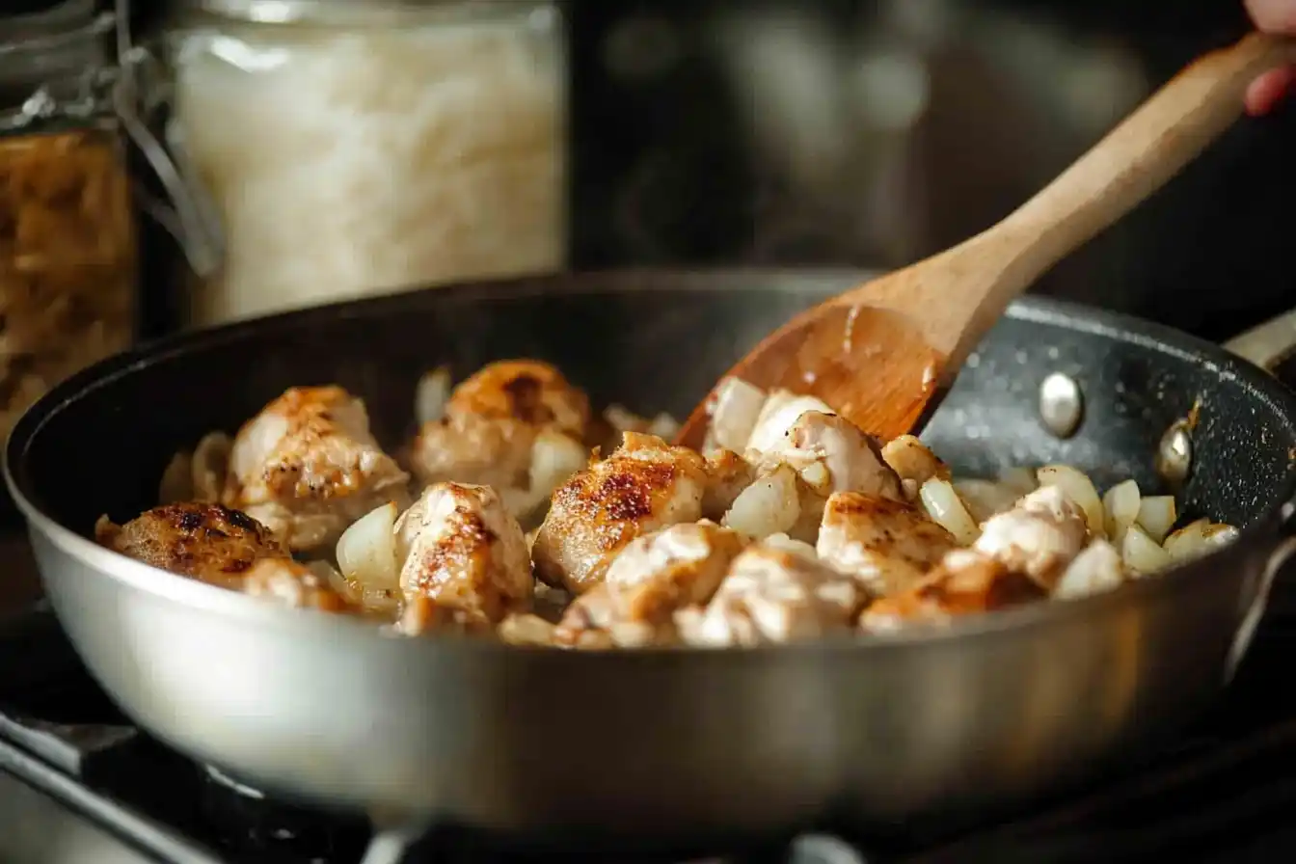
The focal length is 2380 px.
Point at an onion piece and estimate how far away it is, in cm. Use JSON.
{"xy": [371, 551], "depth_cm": 54.3}
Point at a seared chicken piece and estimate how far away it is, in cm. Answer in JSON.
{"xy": [652, 585], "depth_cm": 47.1}
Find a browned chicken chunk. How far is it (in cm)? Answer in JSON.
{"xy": [193, 542], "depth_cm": 51.5}
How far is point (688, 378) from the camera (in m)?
0.664
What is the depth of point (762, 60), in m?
0.787
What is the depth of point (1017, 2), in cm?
71.5
